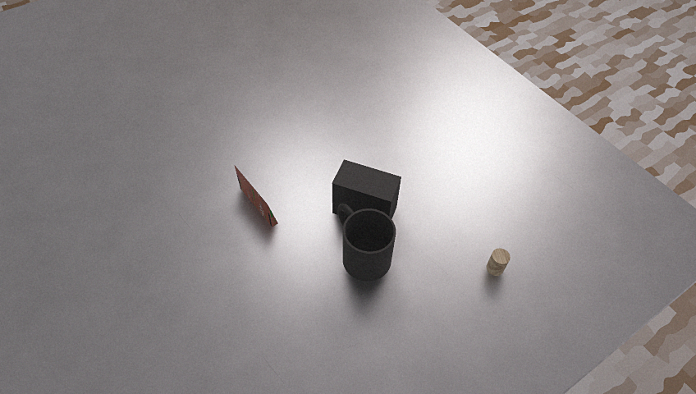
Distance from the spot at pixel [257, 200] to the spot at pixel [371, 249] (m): 0.18 meters
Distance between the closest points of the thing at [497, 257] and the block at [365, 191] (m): 0.15 meters
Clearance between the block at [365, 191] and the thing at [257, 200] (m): 0.08 meters
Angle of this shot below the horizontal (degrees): 54 deg
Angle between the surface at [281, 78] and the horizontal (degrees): 0 deg
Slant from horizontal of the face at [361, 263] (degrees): 90 deg
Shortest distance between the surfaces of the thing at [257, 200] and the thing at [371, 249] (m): 0.09 meters
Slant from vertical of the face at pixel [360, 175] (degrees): 90 deg
